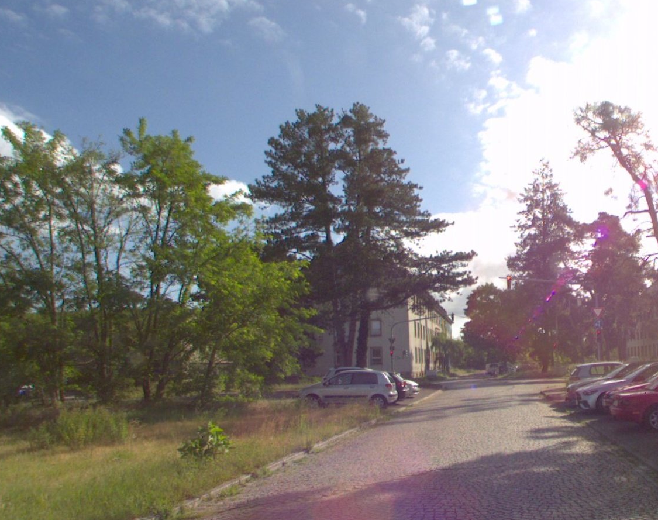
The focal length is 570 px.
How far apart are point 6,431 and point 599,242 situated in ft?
175

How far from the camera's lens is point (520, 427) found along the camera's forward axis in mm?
12330

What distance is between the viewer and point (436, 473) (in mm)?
7314

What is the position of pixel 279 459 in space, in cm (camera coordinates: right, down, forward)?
(-82, 345, 1028)

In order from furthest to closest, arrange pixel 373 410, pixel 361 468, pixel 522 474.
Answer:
pixel 373 410
pixel 361 468
pixel 522 474

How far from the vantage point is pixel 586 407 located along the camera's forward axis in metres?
14.9

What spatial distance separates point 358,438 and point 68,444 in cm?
568

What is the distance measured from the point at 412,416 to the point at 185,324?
24.6 feet

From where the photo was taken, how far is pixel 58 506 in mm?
6966

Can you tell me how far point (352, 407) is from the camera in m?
18.6

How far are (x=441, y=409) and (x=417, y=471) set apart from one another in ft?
39.5

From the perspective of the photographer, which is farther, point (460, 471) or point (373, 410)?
point (373, 410)

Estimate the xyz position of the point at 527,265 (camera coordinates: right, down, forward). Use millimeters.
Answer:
(21771, 91, 60207)

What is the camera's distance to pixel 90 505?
22.2 feet

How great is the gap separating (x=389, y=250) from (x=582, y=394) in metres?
27.2

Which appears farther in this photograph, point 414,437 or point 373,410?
point 373,410

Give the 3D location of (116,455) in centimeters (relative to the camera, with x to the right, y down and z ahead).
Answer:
(-343, 331, 1070)

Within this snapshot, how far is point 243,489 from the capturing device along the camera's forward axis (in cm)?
808

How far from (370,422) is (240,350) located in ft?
18.8

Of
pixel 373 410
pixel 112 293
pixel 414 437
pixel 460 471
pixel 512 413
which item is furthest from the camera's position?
pixel 112 293

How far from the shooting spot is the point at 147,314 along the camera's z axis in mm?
23764

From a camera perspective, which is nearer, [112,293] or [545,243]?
[112,293]

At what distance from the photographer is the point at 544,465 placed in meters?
7.76
